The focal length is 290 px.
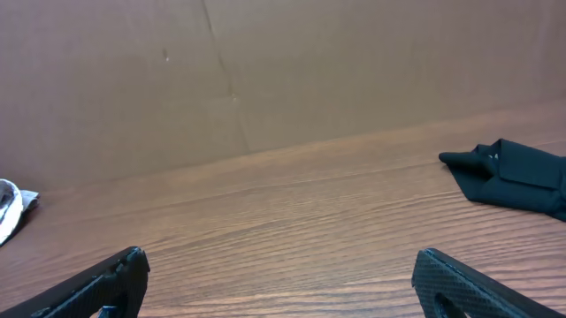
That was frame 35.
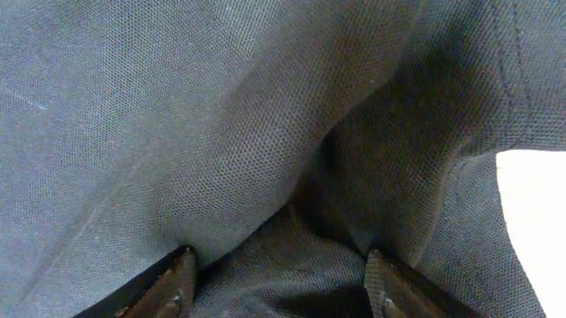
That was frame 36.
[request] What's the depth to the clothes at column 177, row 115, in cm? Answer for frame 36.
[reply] 9.7cm
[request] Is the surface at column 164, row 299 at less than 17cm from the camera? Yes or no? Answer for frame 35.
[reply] no
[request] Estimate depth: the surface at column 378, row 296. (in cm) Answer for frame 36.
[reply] 8.5cm
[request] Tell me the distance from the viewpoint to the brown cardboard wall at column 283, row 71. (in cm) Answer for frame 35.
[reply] 56.3cm
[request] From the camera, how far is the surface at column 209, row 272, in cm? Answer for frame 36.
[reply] 9.8cm
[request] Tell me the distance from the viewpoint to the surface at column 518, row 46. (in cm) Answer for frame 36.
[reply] 7.1cm
